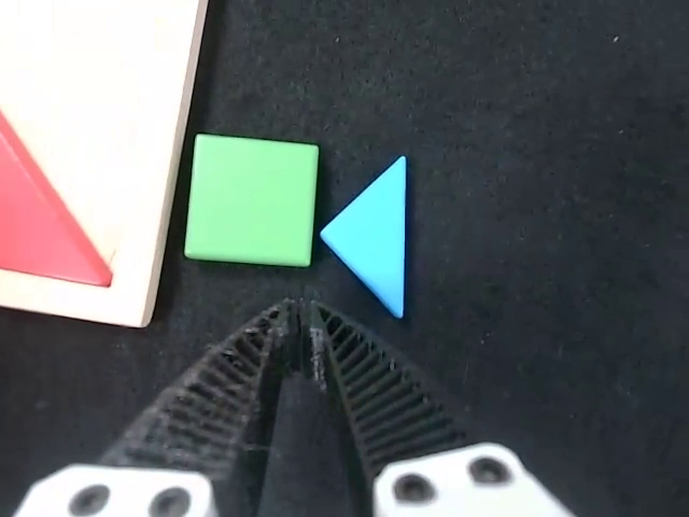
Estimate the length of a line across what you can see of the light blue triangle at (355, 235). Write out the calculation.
True size: about 2.6 cm
Opposite edges: (320, 235), (405, 237)
Size in the image = sqrt((405 - 320)^2 + (237 - 235)^2) = 85 px
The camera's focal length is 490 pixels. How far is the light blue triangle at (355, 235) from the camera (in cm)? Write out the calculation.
Distance from the camera = focal length * true size / size in the image = 490 * 2.6 / 85 = 15.0 cm
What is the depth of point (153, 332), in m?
0.15
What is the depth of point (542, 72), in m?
0.17
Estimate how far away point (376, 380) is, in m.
0.10
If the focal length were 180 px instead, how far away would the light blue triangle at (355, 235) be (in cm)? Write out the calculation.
Distance from the camera = focal length * true size / size in the image = 180 * 2.6 / 85 = 5.5 cm
